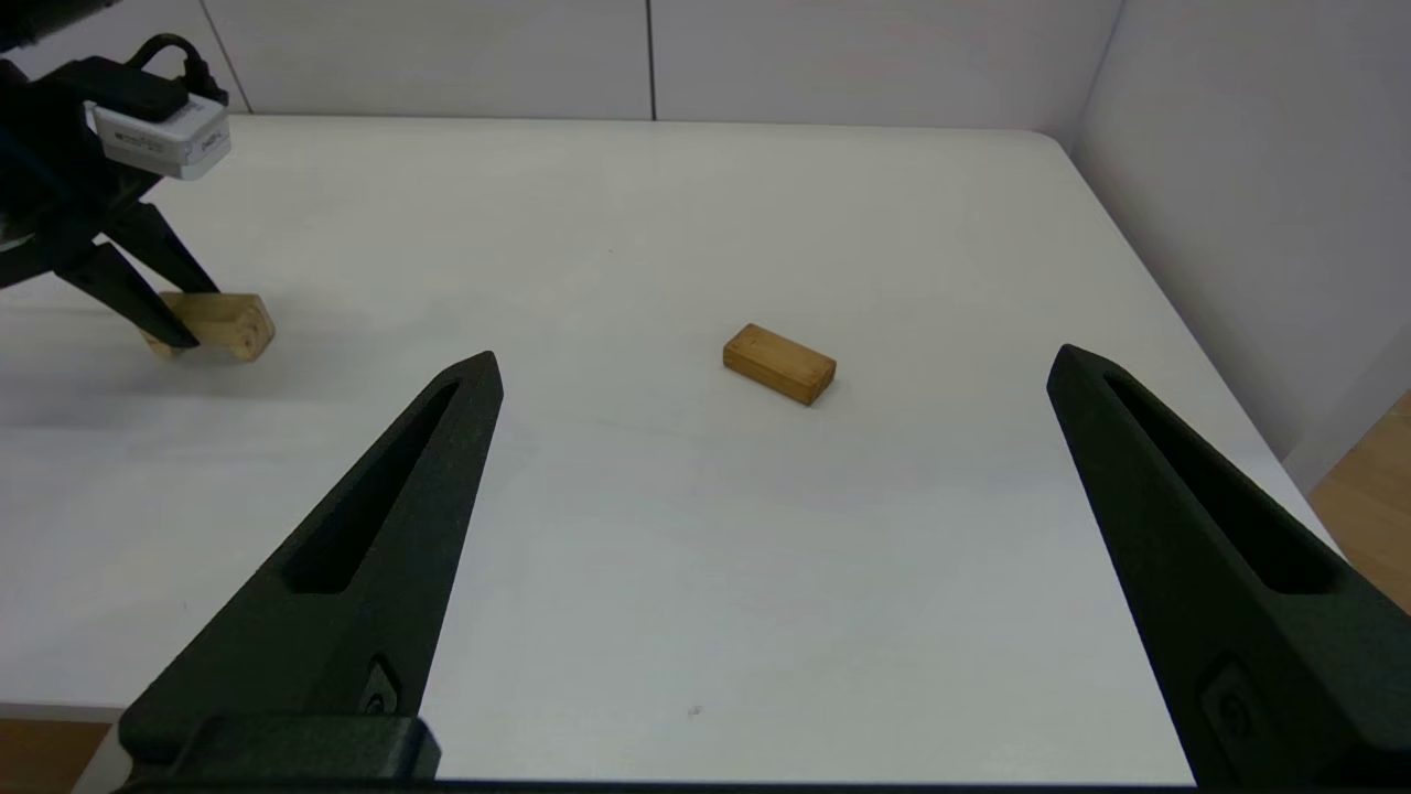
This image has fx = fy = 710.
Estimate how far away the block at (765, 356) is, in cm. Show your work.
Real size ≈ 6.1 cm
Opposite edges: (730, 340), (826, 385)
Apparent size = √((826 - 730)² + (385 - 340)²) = 106 px
Distance from the camera = focal length × real size / apparent size = 710 × 6.1 / 106 = 40.9 cm
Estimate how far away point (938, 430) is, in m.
0.384
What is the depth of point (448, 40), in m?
0.626
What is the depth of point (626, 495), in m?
0.351
